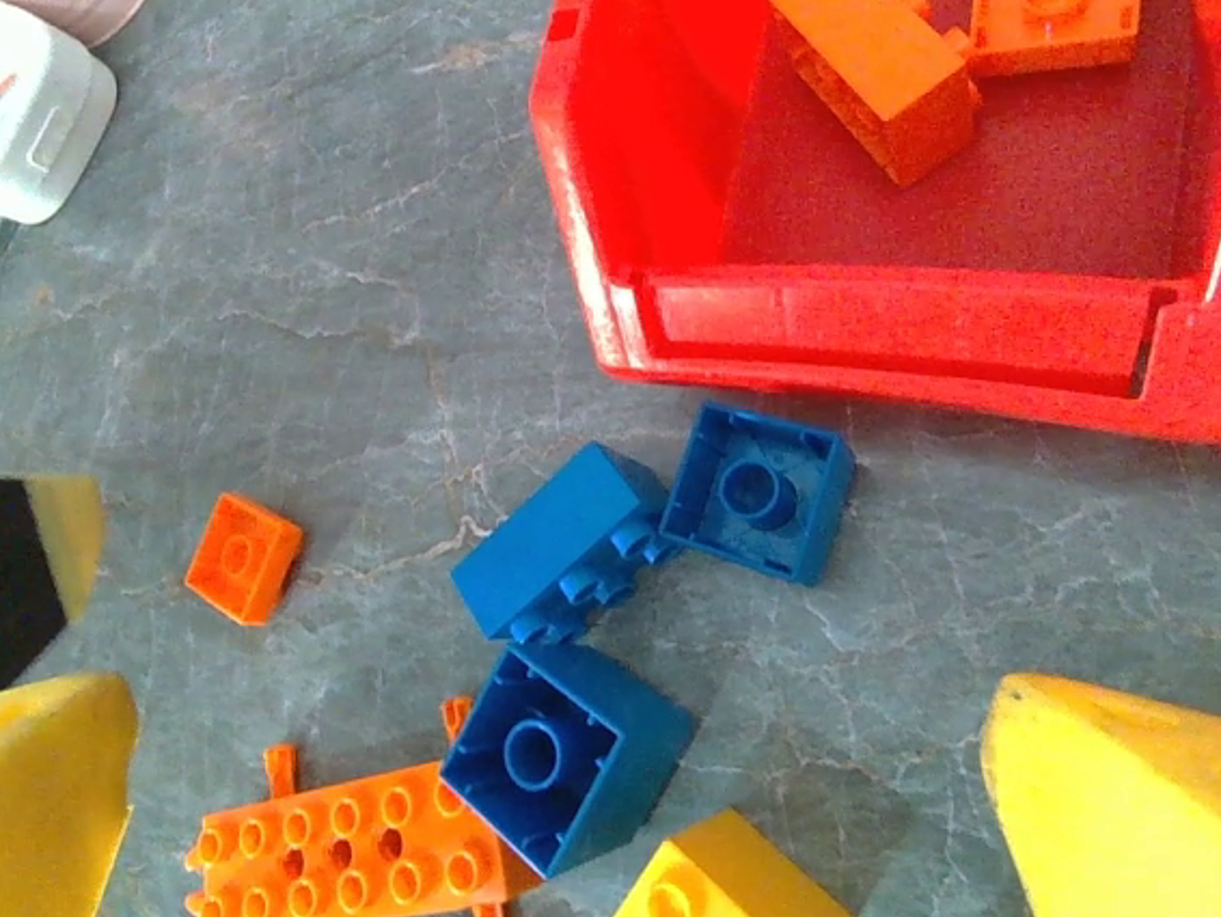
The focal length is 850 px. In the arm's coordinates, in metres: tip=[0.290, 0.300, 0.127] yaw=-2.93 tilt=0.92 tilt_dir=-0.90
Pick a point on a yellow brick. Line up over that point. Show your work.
Yellow brick: pixel (723, 881)
Going straight down, the gripper lands at: (813, 704)
Error right in the picture ≈ -0.010 m
Error up in the picture ≈ -0.029 m
Picture right, in the arm's axes = (cos(yaw), sin(yaw)) = (cos(-2.93), sin(-2.93)) = (-0.978, -0.210)
Picture up, in the arm's axes = (-sin(yaw), cos(yaw)) = (0.210, -0.978)
Move = error right * picture right + error up * picture up = -0.010 * (-0.978, -0.210) + (-0.029) * (0.210, -0.978) = (0.004, 0.030) m
New position = tip + move = (0.290, 0.300) + (0.004, 0.030) = (0.294, 0.330) m
Length of the move = sqrt(0.004^2 + 0.030^2) = 0.030 m
Lined up already (within 0.02 m)? 0.030 >= 0.02, so no
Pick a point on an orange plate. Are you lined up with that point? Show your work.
Orange plate: pixel (346, 849)
Going straight down, the gripper lands at: (813, 704)
Error right in the picture ≈ -0.118 m
Error up in the picture ≈ -0.035 m
Picture right, in the arm's axes = (cos(yaw), sin(yaw)) = (cos(-2.93), sin(-2.93)) = (-0.978, -0.210)
Picture up, in the arm's axes = (-sin(yaw), cos(yaw)) = (0.210, -0.978)
Move = error right * picture right + error up * picture up = -0.118 * (-0.978, -0.210) + (-0.035) * (0.210, -0.978) = (0.108, 0.059) m
New position = tip + move = (0.290, 0.300) + (0.108, 0.059) = (0.398, 0.359) m
Length of the move = sqrt(0.108^2 + 0.059^2) = 0.123 m
Lined up (within 0.02 m)? 0.123 >= 0.02, so no
